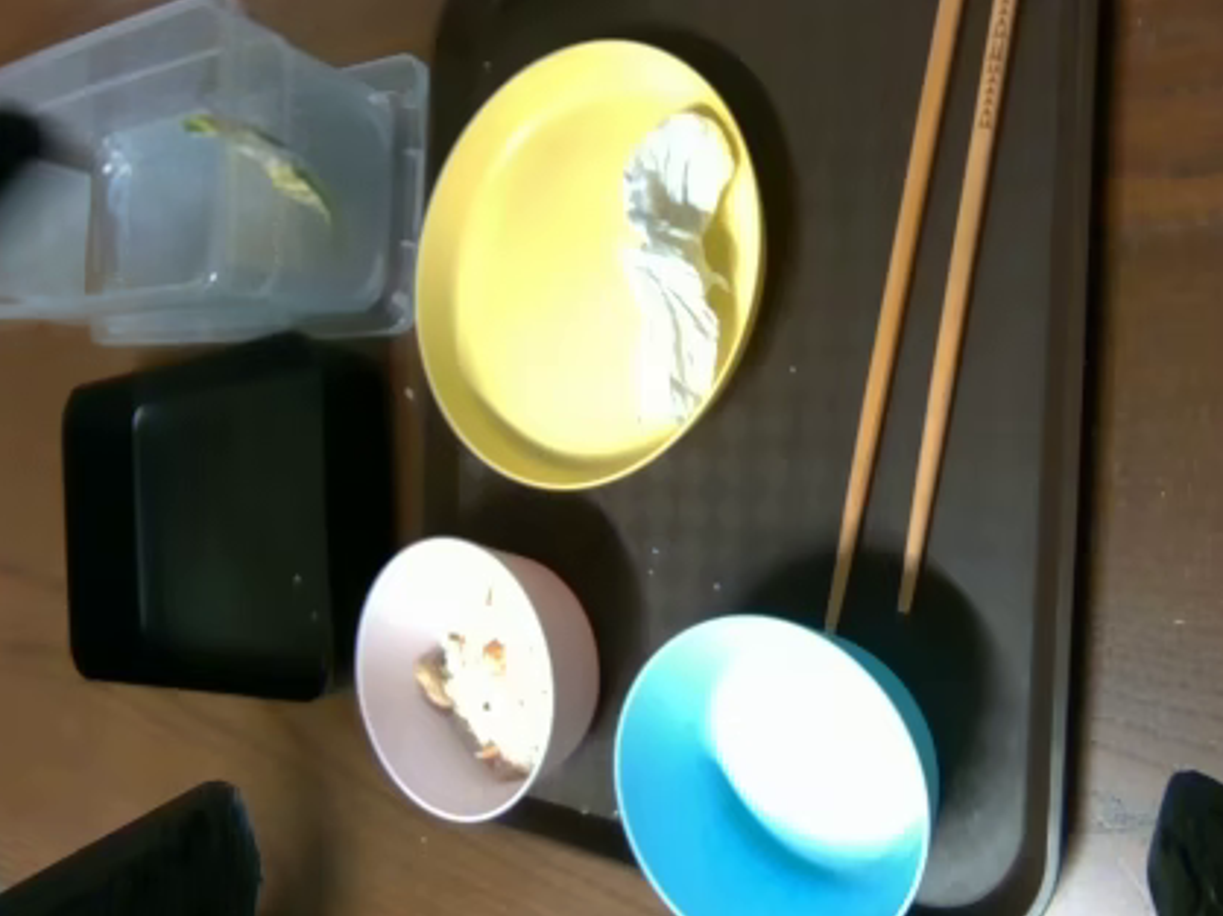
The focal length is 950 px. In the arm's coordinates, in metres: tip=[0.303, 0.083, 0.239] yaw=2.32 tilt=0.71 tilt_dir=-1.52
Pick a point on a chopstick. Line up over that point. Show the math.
Chopstick: at (964, 288)
Spot straight below the gripper: (1112, 629)
Offset right in the picture ≈ -0.046 m
Offset up in the picture ≈ 0.112 m
Picture right, in the arm's axes = (cos(yaw), sin(yaw)) = (cos(2.32), sin(2.32)) = (-0.681, 0.732)
Picture up, in the arm's axes = (-sin(yaw), cos(yaw)) = (-0.732, -0.681)
Move = offset right × picture right + offset up × picture up = -0.046 × (-0.681, 0.732) + 0.112 × (-0.732, -0.681) = (-0.051, -0.110) m
New position = tip + move = (0.303, 0.083) + (-0.051, -0.110) = (0.252, -0.027) m
Distance to move = √((-0.051)² + (-0.110)²) = 0.121 m
Lined up already (within 0.02 m)? 0.121 ≥ 0.02, so no
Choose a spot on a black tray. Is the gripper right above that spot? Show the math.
Black tray: at (689, 545)
Spot straight below the gripper: (1112, 629)
Offset right in the picture ≈ -0.159 m
Offset up in the picture ≈ 0.022 m
Picture right, in the arm's axes = (cos(yaw), sin(yaw)) = (cos(2.32), sin(2.32)) = (-0.681, 0.732)
Picture up, in the arm's axes = (-sin(yaw), cos(yaw)) = (-0.732, -0.681)
Move = offset right × picture right + offset up × picture up = -0.159 × (-0.681, 0.732) + 0.022 × (-0.732, -0.681) = (0.092, -0.131) m
New position = tip + move = (0.303, 0.083) + (0.092, -0.131) = (0.395, -0.048) m
Distance to move = √(0.092² + (-0.131)²) = 0.160 m
Lined up (within 0.02 m)? 0.160 ≥ 0.02, so no
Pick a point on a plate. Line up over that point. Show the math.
Plate: at (522, 294)
Spot straight below the gripper: (1112, 629)
Offset right in the picture ≈ -0.245 m
Offset up in the picture ≈ 0.134 m
Picture right, in the arm's axes = (cos(yaw), sin(yaw)) = (cos(2.32), sin(2.32)) = (-0.681, 0.732)
Picture up, in the arm's axes = (-sin(yaw), cos(yaw)) = (-0.732, -0.681)
Move = offset right × picture right + offset up × picture up = -0.245 × (-0.681, 0.732) + 0.134 × (-0.732, -0.681) = (0.069, -0.271) m
New position = tip + move = (0.303, 0.083) + (0.069, -0.271) = (0.372, -0.188) m
Distance to move = √(0.069² + (-0.271)²) = 0.280 m
Lined up already (within 0.02 m)? 0.280 ≥ 0.02, so no
